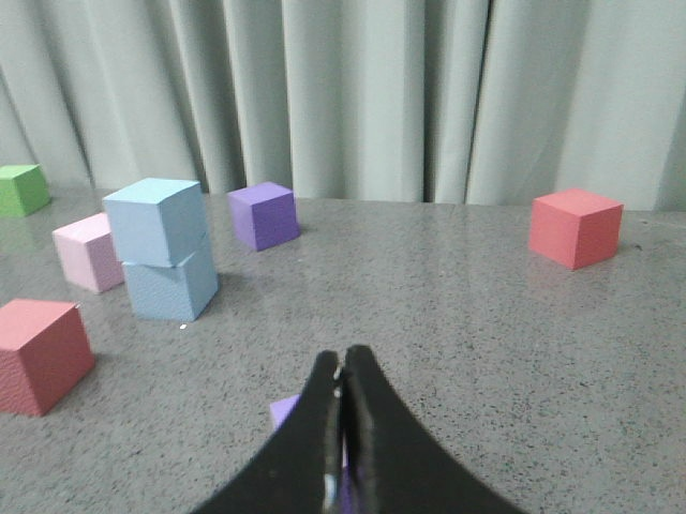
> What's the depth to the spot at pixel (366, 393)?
0.091m
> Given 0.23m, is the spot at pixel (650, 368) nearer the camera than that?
no
